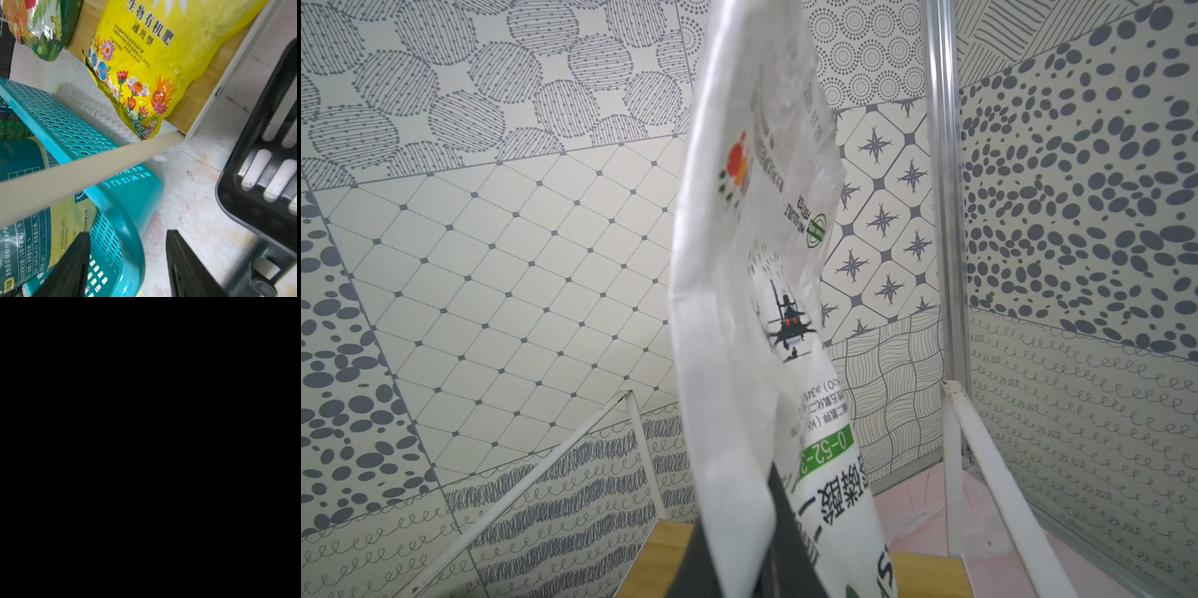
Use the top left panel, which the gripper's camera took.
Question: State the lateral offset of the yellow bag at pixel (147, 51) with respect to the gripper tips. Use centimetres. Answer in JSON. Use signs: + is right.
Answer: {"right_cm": 1.4}

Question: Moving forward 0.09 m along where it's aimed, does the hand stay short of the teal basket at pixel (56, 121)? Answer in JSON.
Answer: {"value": true}

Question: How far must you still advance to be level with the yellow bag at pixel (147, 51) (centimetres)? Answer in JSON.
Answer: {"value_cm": 7.0}

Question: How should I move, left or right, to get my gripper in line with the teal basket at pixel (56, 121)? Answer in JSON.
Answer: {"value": "left"}

